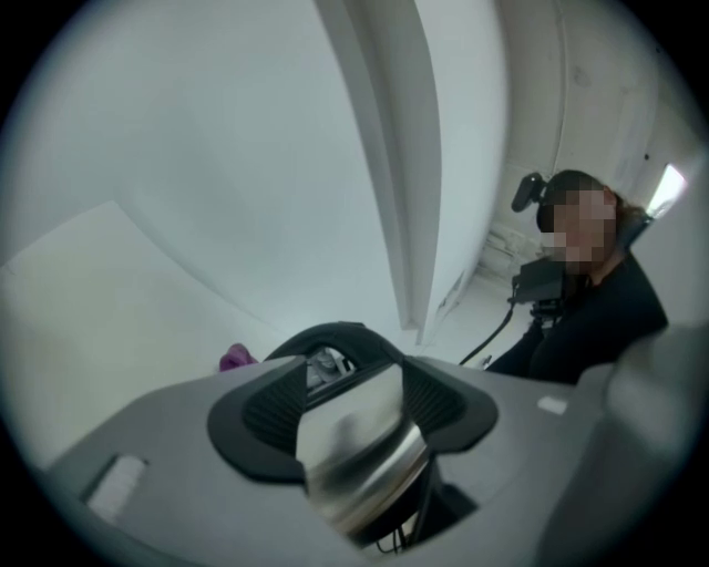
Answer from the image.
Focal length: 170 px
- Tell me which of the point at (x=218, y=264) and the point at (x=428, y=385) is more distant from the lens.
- The point at (x=218, y=264).
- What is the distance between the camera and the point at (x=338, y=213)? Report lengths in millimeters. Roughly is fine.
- 430 mm.
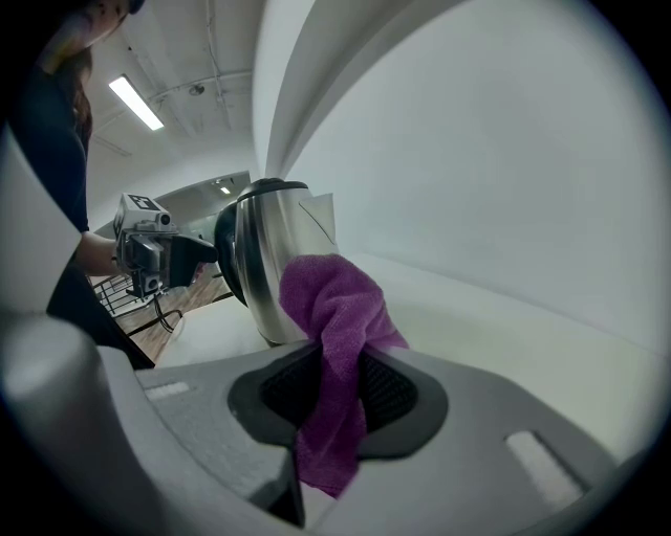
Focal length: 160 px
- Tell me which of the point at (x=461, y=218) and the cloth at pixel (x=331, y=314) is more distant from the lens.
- The point at (x=461, y=218).
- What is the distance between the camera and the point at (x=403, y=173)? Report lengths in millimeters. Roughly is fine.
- 317 mm.
